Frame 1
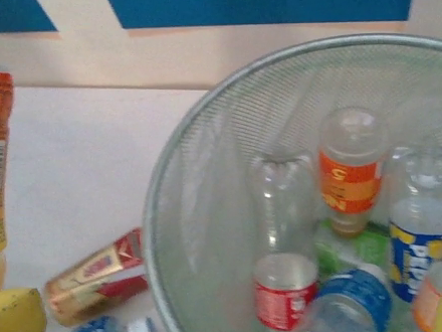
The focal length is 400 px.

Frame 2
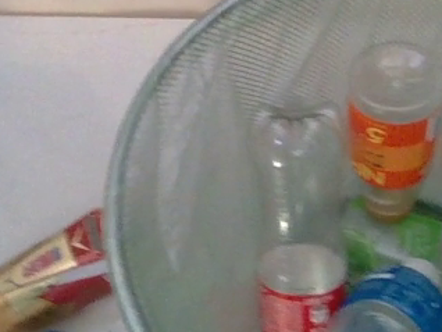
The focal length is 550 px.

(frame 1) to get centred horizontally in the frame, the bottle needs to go left.
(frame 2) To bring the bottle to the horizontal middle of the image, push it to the left.
